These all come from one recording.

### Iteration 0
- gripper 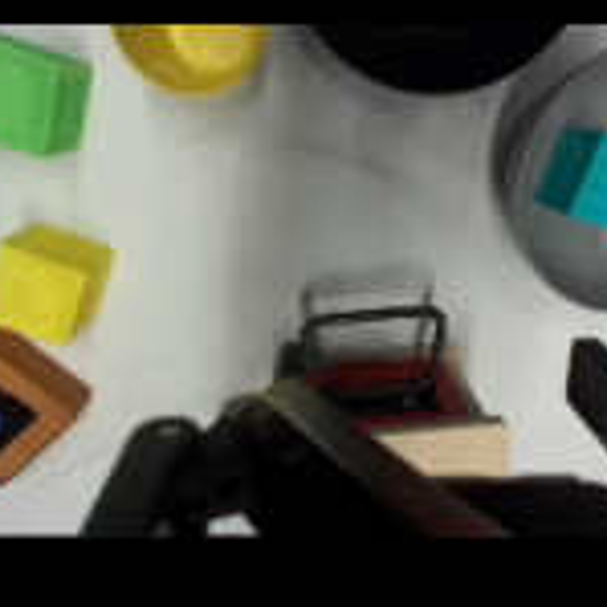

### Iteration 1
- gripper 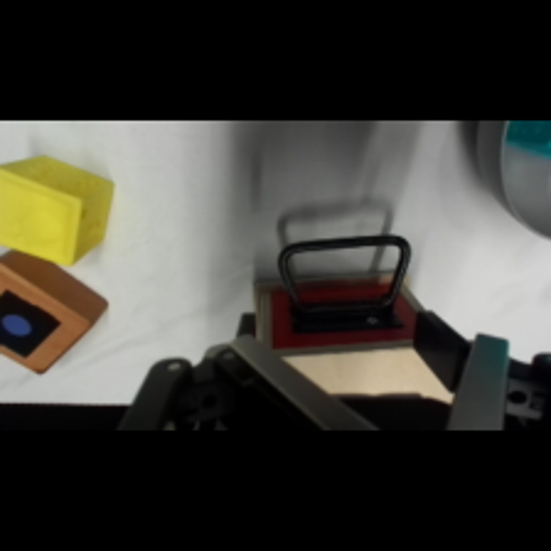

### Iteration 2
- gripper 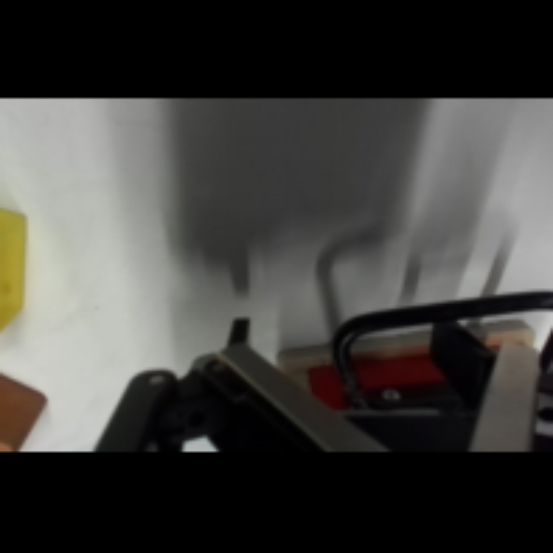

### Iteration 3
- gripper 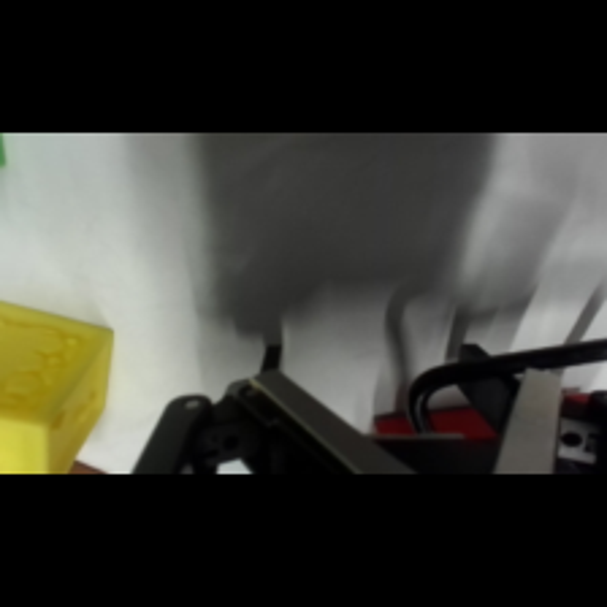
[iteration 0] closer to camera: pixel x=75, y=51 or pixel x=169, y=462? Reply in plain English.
Pixel x=169, y=462 is nearer.

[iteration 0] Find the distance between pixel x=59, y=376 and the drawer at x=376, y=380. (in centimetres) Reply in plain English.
24.7 cm or so.

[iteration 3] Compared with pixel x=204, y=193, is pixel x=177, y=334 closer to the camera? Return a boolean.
false

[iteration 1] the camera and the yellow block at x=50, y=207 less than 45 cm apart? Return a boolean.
true

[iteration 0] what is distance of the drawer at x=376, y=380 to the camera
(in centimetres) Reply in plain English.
Roughly 38.6 cm.

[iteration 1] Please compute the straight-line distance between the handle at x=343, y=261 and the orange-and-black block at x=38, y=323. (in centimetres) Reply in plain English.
It comes to 28.5 cm.

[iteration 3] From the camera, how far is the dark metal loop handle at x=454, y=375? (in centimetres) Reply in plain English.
It's 13.0 cm away.

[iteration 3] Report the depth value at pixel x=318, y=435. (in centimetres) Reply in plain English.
Maybe 8.0 cm.

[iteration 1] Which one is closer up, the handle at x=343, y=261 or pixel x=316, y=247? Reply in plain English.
Pixel x=316, y=247 is closer.

